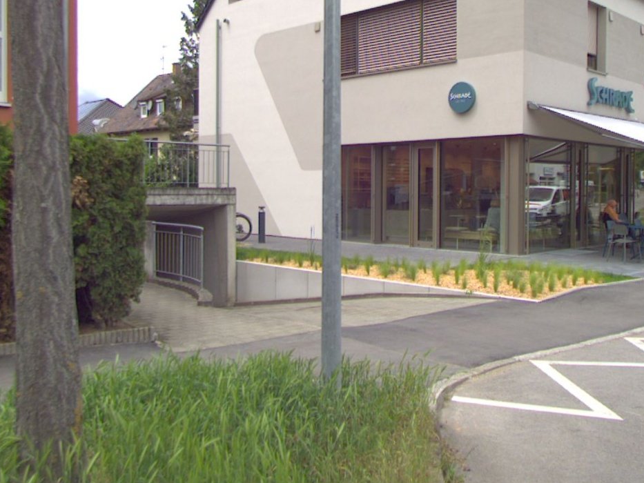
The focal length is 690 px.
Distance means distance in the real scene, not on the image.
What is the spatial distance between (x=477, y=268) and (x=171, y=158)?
21902 mm

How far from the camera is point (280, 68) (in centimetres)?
2075

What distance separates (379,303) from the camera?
1044cm

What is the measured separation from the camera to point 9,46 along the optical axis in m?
9.74

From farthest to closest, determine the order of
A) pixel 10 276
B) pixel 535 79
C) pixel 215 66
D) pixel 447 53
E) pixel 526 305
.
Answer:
pixel 215 66, pixel 447 53, pixel 535 79, pixel 526 305, pixel 10 276

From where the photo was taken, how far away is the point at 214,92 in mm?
23218

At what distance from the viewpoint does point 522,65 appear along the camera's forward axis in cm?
1502

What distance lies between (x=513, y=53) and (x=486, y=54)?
693 mm

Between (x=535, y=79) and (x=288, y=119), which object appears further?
(x=288, y=119)

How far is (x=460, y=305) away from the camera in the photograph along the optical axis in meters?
9.47

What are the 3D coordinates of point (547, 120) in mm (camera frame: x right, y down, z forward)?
(5185, -2690, 15690)

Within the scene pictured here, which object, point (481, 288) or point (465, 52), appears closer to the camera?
point (481, 288)

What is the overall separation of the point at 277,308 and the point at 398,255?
462 cm

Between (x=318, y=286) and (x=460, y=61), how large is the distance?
6596 mm

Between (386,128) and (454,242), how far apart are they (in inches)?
141

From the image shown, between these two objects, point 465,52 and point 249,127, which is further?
point 249,127

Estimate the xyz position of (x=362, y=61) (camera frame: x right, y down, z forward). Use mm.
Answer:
(1105, -4801, 18663)

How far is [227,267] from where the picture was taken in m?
15.1

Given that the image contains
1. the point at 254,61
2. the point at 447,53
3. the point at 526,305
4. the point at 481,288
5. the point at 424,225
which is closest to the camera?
the point at 526,305

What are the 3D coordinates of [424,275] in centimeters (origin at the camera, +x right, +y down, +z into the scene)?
(183, 58, 1235)

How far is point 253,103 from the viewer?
71.3 ft

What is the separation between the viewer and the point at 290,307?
36.9 ft

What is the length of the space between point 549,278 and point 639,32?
1178cm
